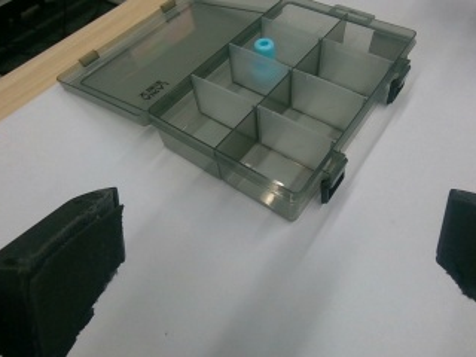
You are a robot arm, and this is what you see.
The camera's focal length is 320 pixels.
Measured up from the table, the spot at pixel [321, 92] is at 32 mm.
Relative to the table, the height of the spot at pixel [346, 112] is 24 mm.
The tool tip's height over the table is 110 mm.
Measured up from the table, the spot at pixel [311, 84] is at 36 mm.
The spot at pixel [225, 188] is 0 mm above the table.
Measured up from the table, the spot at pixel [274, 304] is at 0 mm.
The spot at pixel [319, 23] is 25 mm above the table.
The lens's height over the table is 209 mm.
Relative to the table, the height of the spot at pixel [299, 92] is 24 mm.
